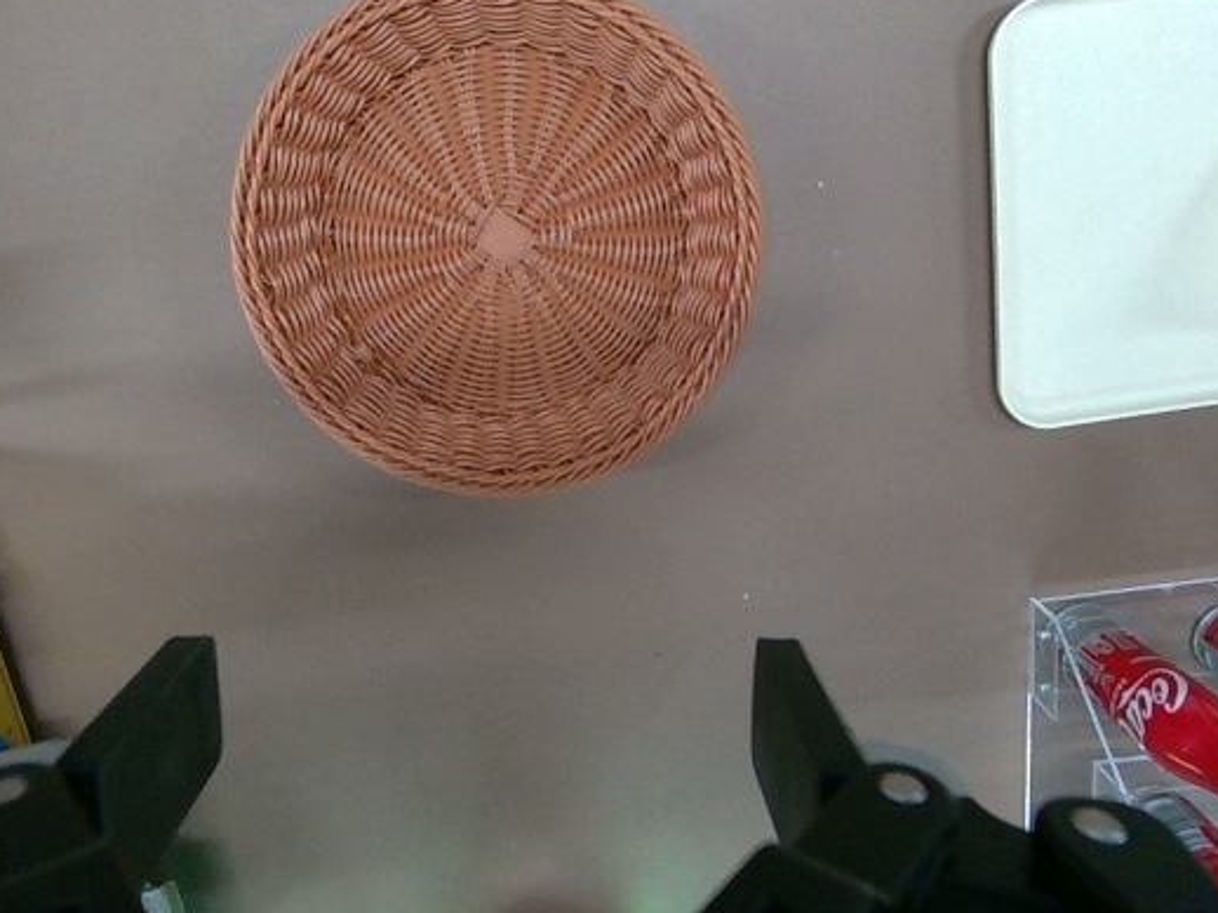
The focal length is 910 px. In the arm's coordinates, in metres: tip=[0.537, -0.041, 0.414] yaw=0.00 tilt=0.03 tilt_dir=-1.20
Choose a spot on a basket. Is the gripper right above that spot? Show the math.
Basket: pixel (499, 224)
Spot straight below the gripper: (529, 318)
Gap right in the picture: about -0.017 m
Gap up in the picture: about 0.057 m
Picture right, in the arm's axes = (cos(yaw), sin(yaw)) = (cos(0.00), sin(0.00)) = (1.000, 0.000)
Picture up, in the arm's axes = (-sin(yaw), cos(yaw)) = (0.000, 1.000)
Move = gap right * picture right + gap up * picture up = -0.017 * (1.000, 0.000) + 0.057 * (0.000, 1.000) = (-0.017, 0.057) m
New position = tip + move = (0.537, -0.041) + (-0.017, 0.057) = (0.520, 0.016) m
Length of the move = sqrt((-0.017)^2 + 0.057^2) = 0.059 m
Lined up (within 0.02 m)? 0.059 >= 0.02, so no
